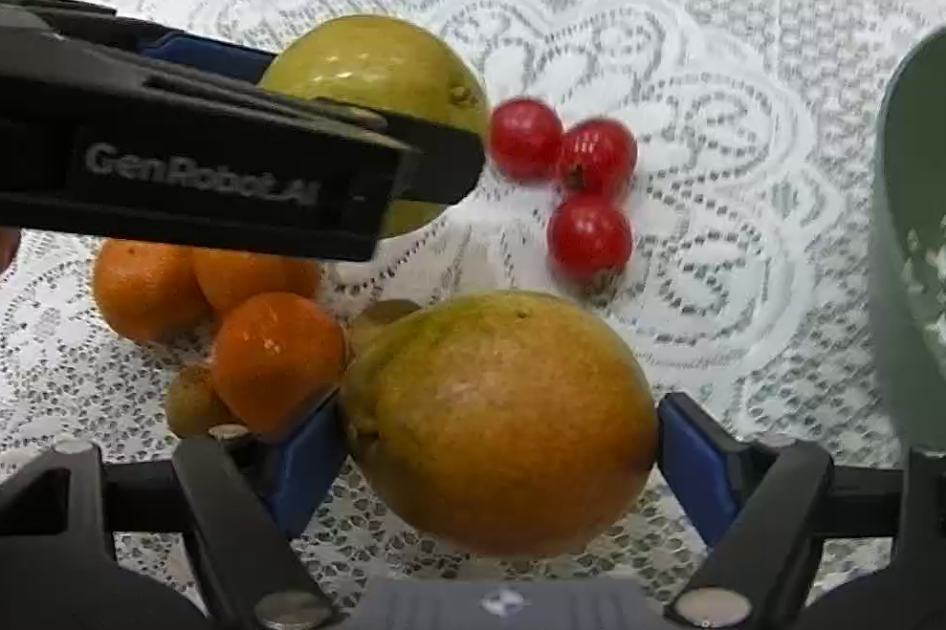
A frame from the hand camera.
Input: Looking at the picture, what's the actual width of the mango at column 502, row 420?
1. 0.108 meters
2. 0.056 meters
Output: 2
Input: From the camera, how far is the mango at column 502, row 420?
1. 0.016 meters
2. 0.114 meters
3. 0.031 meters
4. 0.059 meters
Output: 2
